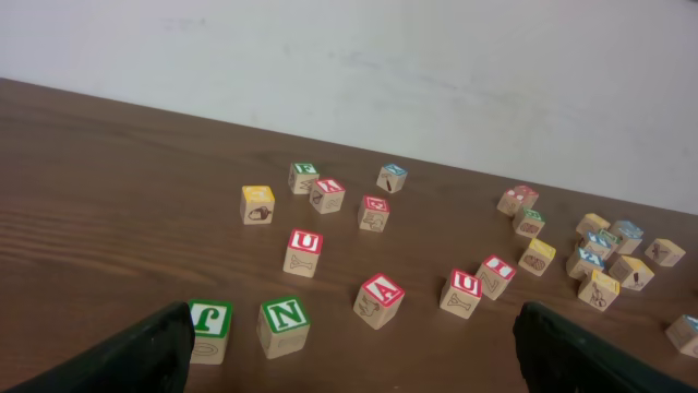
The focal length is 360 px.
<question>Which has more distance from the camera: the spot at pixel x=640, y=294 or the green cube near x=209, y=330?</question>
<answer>The spot at pixel x=640, y=294</answer>
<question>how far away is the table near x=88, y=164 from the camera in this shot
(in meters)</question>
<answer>Approx. 0.398 m</answer>
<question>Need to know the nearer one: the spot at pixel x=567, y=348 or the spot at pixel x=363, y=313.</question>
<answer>The spot at pixel x=567, y=348</answer>
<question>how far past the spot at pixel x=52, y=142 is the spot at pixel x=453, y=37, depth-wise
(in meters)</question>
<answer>Approx. 0.132 m</answer>
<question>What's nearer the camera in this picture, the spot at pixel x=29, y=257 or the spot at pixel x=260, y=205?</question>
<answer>The spot at pixel x=29, y=257</answer>
